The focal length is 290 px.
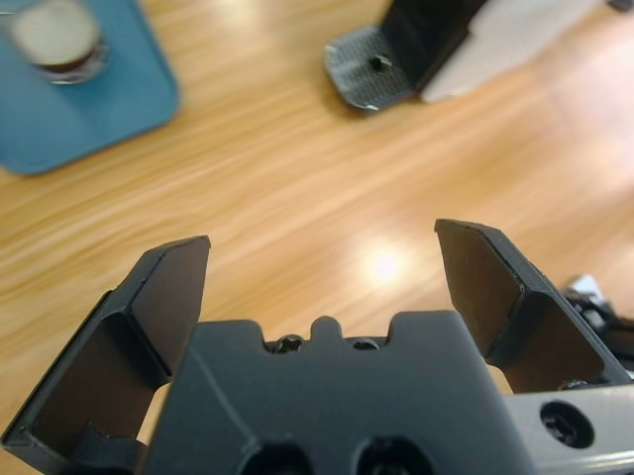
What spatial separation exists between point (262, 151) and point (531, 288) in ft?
0.902

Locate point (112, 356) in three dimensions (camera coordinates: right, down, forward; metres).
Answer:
(-0.053, 0.025, 0.073)

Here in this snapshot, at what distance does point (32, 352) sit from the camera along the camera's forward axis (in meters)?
0.242

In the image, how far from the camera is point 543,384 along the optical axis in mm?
75

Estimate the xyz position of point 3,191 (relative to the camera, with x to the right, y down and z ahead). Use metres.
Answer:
(-0.280, -0.057, 0.248)

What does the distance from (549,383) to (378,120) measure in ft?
1.023

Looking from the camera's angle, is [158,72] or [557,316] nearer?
[557,316]

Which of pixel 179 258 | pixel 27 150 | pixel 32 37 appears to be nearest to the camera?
pixel 179 258

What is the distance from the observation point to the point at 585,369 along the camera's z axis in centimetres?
6.3

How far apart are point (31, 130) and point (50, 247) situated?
10.9cm

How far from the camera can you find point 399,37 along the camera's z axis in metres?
0.289

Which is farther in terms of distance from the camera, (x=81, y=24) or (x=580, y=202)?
(x=580, y=202)

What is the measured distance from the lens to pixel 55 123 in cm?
26.0

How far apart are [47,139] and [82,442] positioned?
0.314 meters

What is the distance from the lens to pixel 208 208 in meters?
0.282

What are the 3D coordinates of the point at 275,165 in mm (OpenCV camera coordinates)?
(-48, -92, 298)

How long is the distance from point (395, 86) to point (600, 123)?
1.031ft

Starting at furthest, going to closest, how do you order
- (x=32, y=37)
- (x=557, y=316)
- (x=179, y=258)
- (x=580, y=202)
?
(x=580, y=202) → (x=32, y=37) → (x=179, y=258) → (x=557, y=316)

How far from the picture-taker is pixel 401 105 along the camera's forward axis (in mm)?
332

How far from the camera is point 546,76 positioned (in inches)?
14.86

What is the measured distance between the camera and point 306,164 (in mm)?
305

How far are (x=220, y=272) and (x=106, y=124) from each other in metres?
0.172

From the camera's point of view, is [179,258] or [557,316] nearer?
[557,316]
